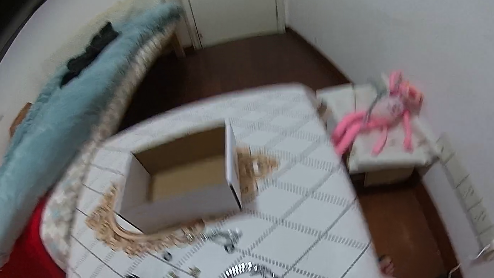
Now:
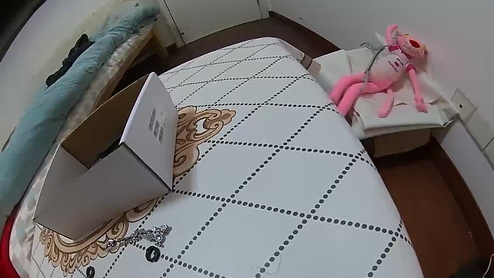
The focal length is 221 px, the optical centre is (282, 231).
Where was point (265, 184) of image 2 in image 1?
[302, 214]
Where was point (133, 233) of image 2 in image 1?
[210, 233]
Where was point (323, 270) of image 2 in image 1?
[329, 262]
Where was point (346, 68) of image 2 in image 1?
[351, 105]
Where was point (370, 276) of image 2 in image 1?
[351, 267]
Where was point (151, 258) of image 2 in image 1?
[228, 250]
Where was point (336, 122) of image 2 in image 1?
[341, 180]
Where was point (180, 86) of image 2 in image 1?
[231, 123]
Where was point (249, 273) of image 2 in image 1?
[292, 261]
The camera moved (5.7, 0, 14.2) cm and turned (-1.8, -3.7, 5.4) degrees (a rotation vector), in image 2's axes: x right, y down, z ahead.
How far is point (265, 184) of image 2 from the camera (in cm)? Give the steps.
In image 1: (302, 214)
Lens distortion: small
Corrected for the turn = (302, 214) rotated by (1.8, 3.7, -5.4) degrees = (315, 204)
Shift in x = 315 − 265 = 50 px
Pixels from centre = 315 − 282 = 33 px
Depth = (focal length × move right − pixels from centre × move ahead) / shift = (221 × 5.7 − 33 × 14.2) / 50 = (1259.7 − 468.6) / 50 = 791.1 / 50 = 15.8 cm
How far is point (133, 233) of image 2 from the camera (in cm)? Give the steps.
In image 1: (210, 233)
Lens distortion: too large to triangulate
Depth ≈ 17.0 cm
